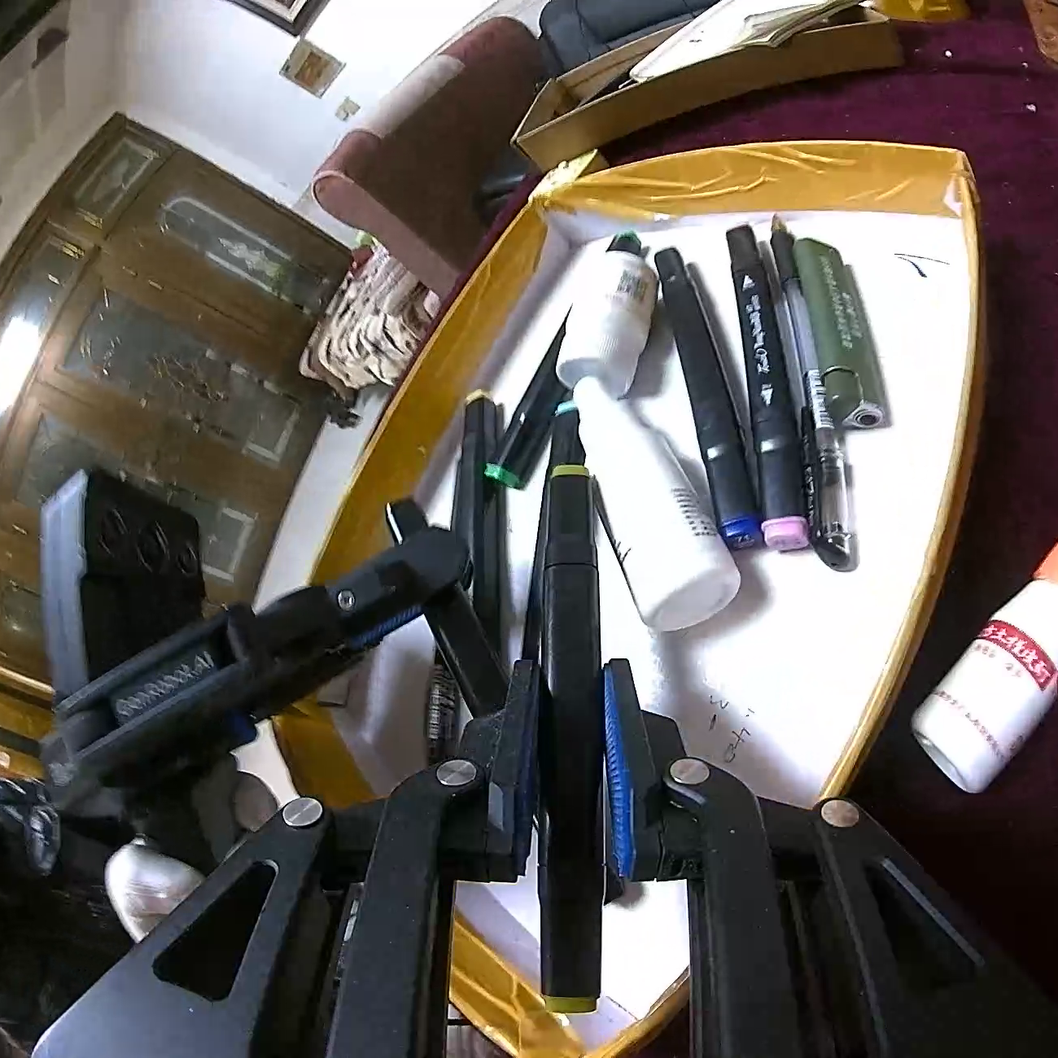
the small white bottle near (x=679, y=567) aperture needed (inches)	1.0
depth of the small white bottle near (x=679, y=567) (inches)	4.9
